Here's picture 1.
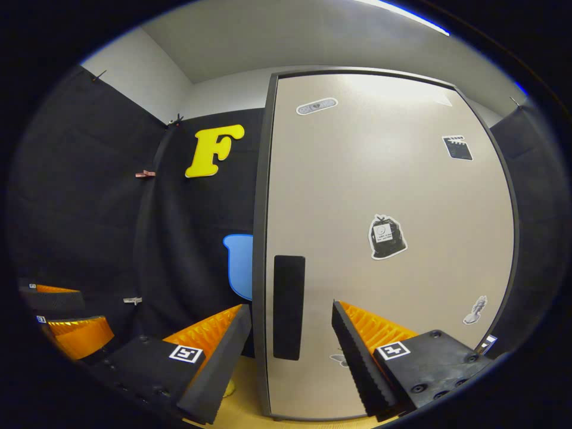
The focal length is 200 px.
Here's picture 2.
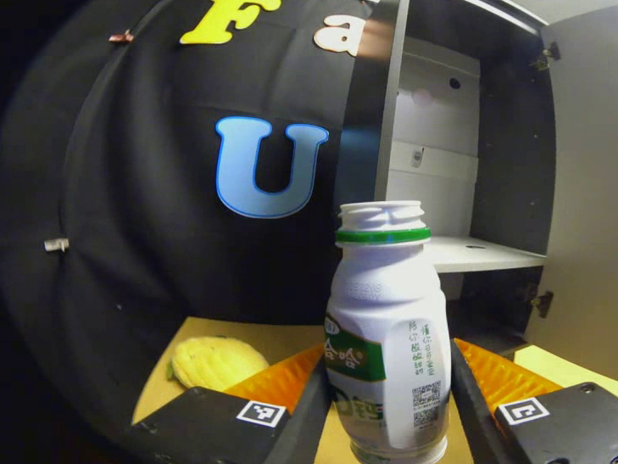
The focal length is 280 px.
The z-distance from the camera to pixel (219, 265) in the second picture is 73 centimeters.
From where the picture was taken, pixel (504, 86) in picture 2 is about 45 centimeters away.
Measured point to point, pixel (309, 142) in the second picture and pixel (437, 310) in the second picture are 70 centimeters apart.
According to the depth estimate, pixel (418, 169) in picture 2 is 56 centimeters from the camera.
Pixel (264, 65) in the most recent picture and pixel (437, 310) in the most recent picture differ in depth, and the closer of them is pixel (437, 310) in the most recent picture.
